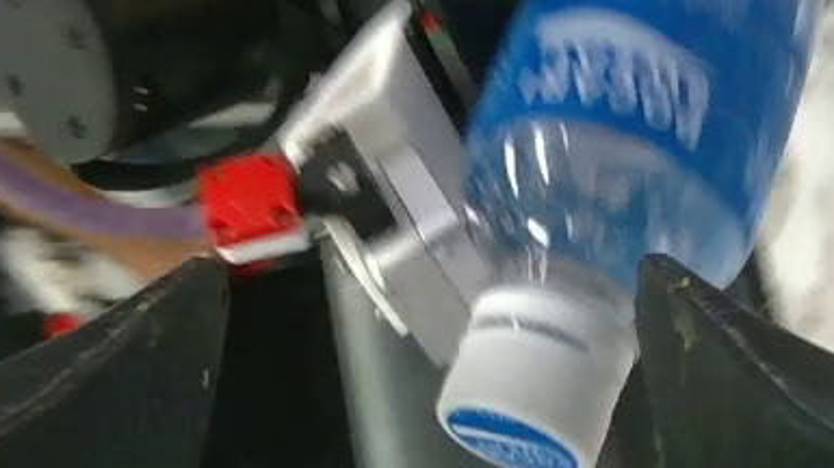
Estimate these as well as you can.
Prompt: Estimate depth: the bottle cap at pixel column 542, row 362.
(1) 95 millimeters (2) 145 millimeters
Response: 2

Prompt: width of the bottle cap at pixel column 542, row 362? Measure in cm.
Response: 2.8 centimeters

